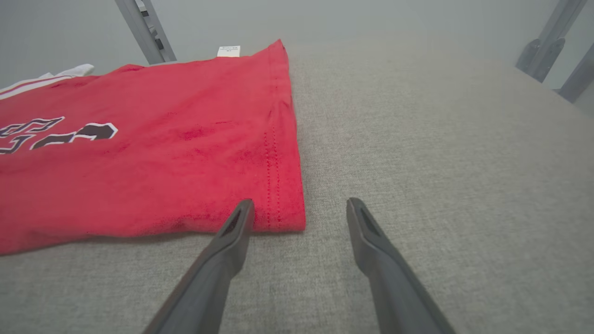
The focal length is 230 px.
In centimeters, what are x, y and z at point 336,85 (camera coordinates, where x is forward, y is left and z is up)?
(20.2, -3.5, 8.9)

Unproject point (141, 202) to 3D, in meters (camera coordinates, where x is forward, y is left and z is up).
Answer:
(0.122, 0.083, -0.009)

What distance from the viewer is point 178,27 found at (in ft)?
1.697

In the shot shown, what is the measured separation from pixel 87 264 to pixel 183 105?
132mm

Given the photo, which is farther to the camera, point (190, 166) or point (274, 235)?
point (190, 166)

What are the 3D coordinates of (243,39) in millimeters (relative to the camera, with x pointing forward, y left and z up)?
(541, 127, 349)

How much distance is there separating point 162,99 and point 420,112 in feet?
0.697

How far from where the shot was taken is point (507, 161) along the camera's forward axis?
135mm

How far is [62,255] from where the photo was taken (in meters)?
0.111

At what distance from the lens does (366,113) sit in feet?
0.559

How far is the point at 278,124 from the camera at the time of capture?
6.08 inches

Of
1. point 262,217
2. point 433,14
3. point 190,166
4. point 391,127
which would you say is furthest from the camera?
point 433,14

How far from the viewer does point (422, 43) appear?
262 millimetres

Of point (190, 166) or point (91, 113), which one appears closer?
point (190, 166)

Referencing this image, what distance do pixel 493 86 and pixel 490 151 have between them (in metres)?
0.096

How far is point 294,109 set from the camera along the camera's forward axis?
0.588 feet

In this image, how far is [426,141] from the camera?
148 mm

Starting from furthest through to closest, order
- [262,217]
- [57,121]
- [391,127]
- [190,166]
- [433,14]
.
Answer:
[433,14], [57,121], [391,127], [190,166], [262,217]

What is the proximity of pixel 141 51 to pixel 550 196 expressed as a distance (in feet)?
2.439

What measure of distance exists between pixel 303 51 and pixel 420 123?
178 mm

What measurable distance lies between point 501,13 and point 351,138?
2.216 ft

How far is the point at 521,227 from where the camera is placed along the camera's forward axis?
0.108 metres

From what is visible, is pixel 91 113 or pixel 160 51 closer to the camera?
pixel 91 113
